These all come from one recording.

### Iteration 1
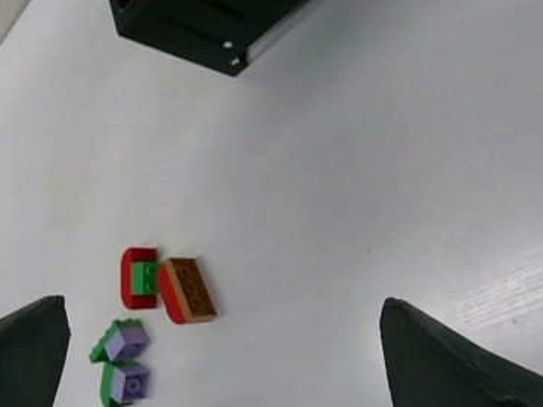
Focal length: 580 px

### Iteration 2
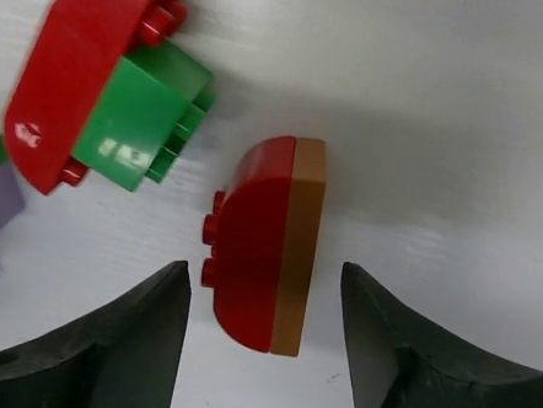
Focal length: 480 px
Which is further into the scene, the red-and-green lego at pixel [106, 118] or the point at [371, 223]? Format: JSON {"result": "point at [371, 223]"}
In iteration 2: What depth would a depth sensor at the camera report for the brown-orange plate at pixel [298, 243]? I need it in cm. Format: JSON {"result_cm": 13.5}
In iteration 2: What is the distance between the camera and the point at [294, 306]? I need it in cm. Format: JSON {"result_cm": 14.6}
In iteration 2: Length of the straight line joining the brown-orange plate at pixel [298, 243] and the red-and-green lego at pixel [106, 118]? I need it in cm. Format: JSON {"result_cm": 6.0}
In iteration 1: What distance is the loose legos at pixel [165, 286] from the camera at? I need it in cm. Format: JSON {"result_cm": 53.3}
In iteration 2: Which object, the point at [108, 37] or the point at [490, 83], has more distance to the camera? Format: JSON {"result": "point at [490, 83]"}
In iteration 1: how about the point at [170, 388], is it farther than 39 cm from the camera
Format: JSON {"result": true}
